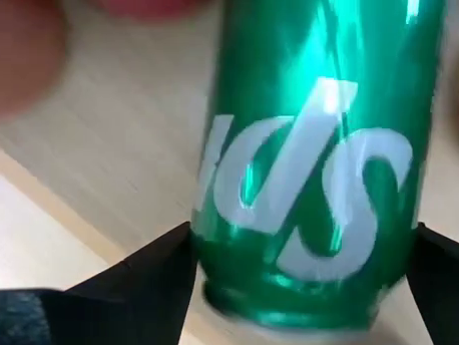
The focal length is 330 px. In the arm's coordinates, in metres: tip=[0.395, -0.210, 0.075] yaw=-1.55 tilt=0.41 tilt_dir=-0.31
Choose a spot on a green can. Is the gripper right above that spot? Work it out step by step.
Green can: at (315, 150)
Going straight down, the gripper lands at: (304, 237)
Gap right in the picture: about -0.007 m, ignoring height (the point only appears right of the landing spot because of the viewpoint)
Gap up in the picture: about 0.025 m
Picture right, in the arm's axes = (cos(yaw), sin(yaw)) = (cos(-1.55), sin(-1.55)) = (0.021, -1.000)
Picture up, in the arm's axes = (-sin(yaw), cos(yaw)) = (1.000, 0.021)
Move = gap right * picture right + gap up * picture up = -0.007 * (0.021, -1.000) + 0.025 * (1.000, 0.021) = (0.025, 0.008) m
Target = tip + move = (0.395, -0.210) + (0.025, 0.008) = (0.420, -0.202) m
Distance to move = sqrt(0.025^2 + 0.008^2) = 0.026 m
Lined up (within 0.02 m)? 0.026 >= 0.02, so no
